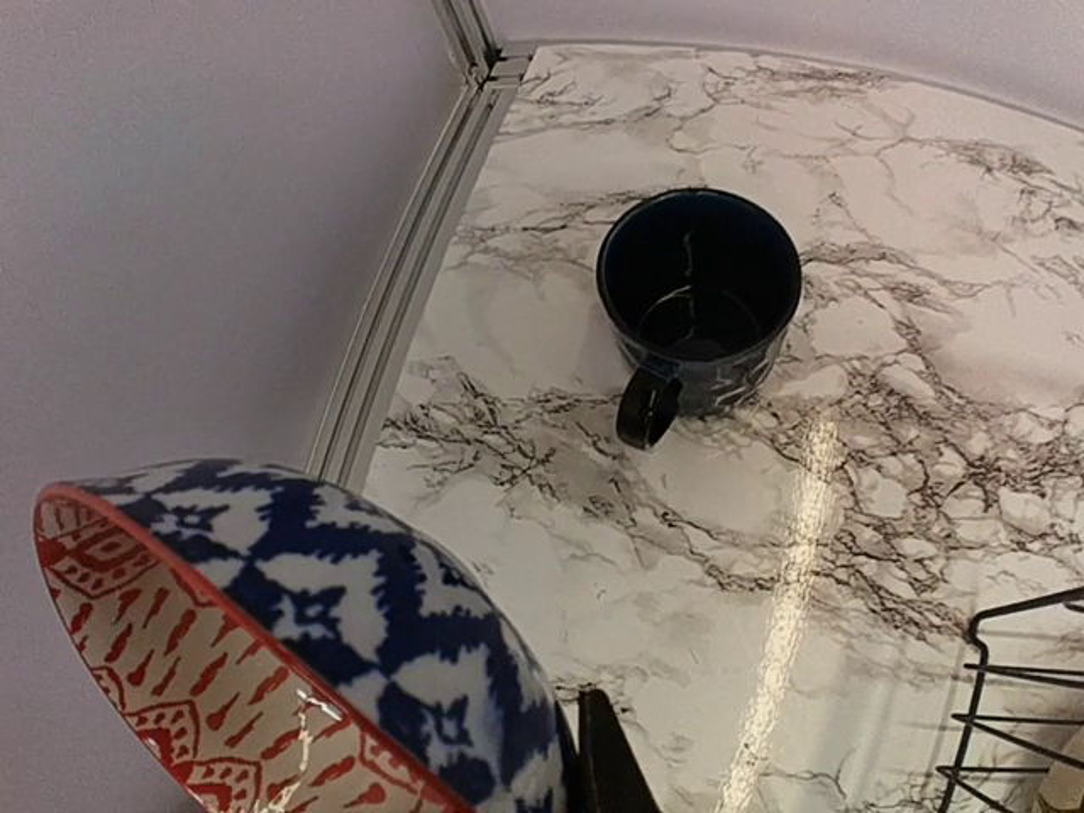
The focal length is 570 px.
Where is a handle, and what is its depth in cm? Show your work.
Position in the image: (649, 402)
Edge pixels: (635, 446), (660, 375)
Span in the image = √((660 − 635)² + (446 − 375)²) = 75 px
Actual span ≈ 3.2 cm
Distance from the camera = focal length × actual span ÷ span in the image = 570 × 3.2 ÷ 75 = 24.3 cm
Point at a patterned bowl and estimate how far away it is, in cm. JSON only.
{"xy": [302, 656], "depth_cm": 4.6}
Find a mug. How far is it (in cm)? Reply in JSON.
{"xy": [698, 271], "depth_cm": 27.8}
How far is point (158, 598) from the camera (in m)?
0.092
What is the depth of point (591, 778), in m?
0.064
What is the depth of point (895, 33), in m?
0.325
